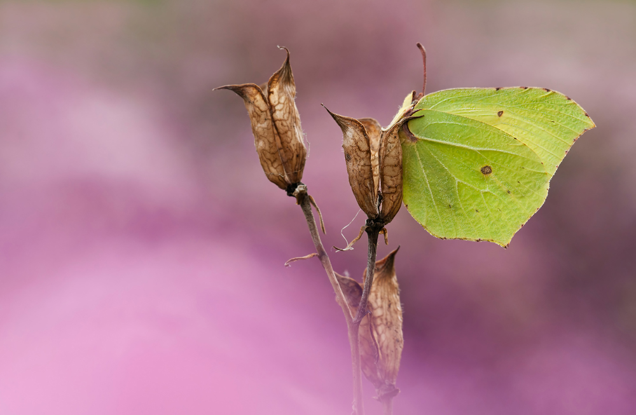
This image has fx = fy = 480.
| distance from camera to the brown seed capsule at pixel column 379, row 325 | 7.7 centimetres. |
